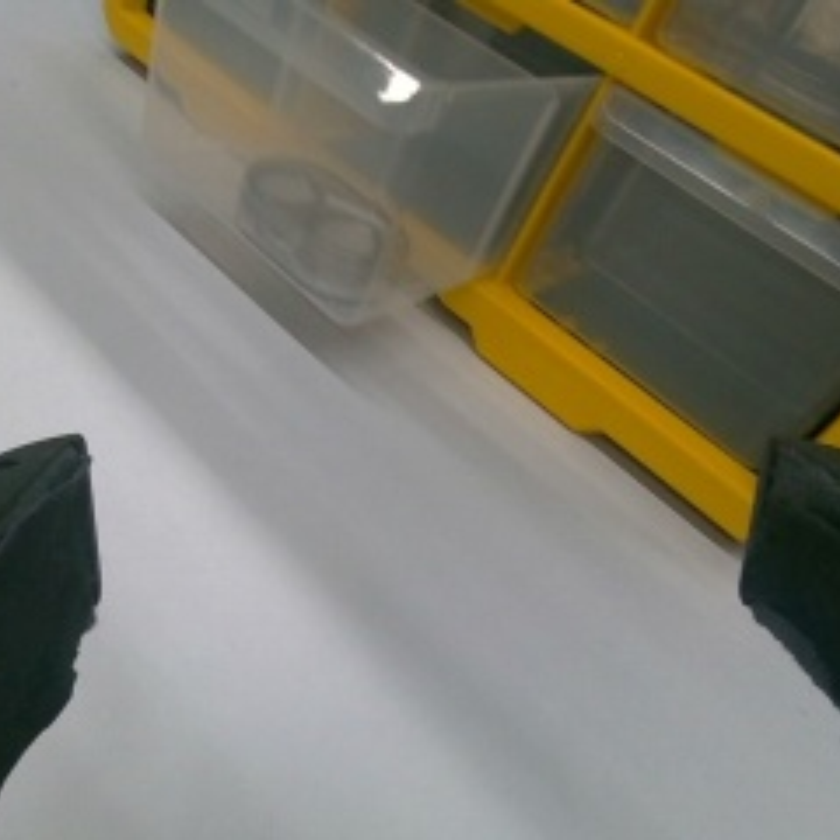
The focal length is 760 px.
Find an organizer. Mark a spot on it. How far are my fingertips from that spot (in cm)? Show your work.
Where the fingertips would meet: pixel (416, 464), depth ≈ 11.2 cm
Organizer: pixel (355, 131), depth ≈ 21.0 cm
Forward = object depth - fingertip depth = 21.0 - 11.2 = 9.8 cm
Right of the fingertips ≈ -0.9 cm
Down from the fingertips ≈ -8.6 cm
Distance = sqrt(forward^2 + right^2 + down^2) = sqrt(9.8^2 + (-0.9)^2 + (-8.6)^2) = 13.1 cm
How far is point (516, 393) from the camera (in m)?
0.29
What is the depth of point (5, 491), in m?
0.08
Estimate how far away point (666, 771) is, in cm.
18.7
